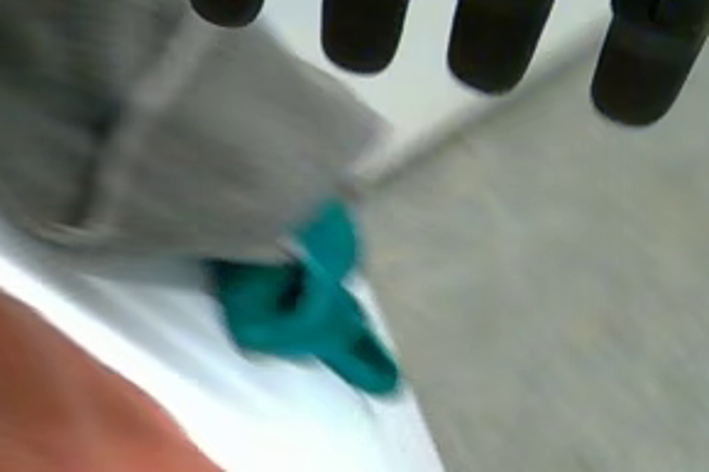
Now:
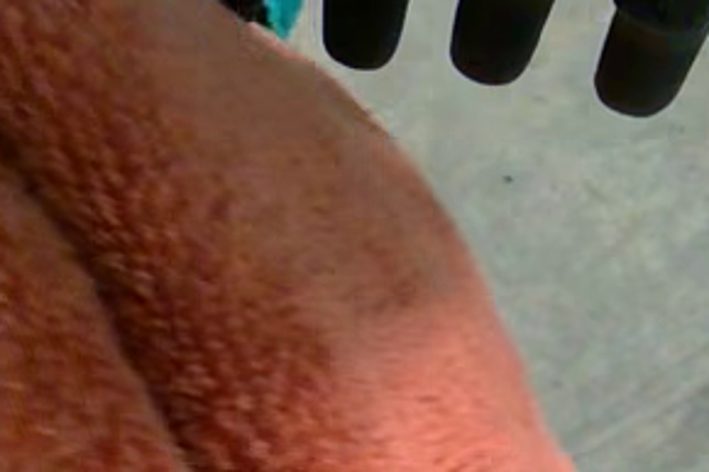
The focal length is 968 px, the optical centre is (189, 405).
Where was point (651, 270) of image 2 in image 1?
out of view
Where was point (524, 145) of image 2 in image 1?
[607, 432]
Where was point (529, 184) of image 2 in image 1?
out of view
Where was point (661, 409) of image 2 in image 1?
out of view
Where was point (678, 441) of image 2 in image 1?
out of view
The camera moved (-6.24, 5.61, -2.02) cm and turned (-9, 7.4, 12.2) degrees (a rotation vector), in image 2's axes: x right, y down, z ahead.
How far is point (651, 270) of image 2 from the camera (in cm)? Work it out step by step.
Same point in image 1: out of view, so can't triangulate
Depth by eye ≈ 70.3 cm
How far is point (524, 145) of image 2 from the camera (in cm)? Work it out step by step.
Same point in image 1: (607, 432)
Lens distortion: small
With the camera's turn undone = (607, 432) rotated by (9, -7.4, -12.2) degrees = (452, 209)
Parallax in x = 452 - 524 = -72 px
Pixels from centre = 452 - 189 = 263 px
Depth = (focal length * move right - pixels from centre * move ahead) / parallax = (968 * (-6.24) - 263 * (-2.02)) / (-72) = (-6040.32 - (-531.26)) / (-72) = -5509.06 / (-72) = 76.5 cm
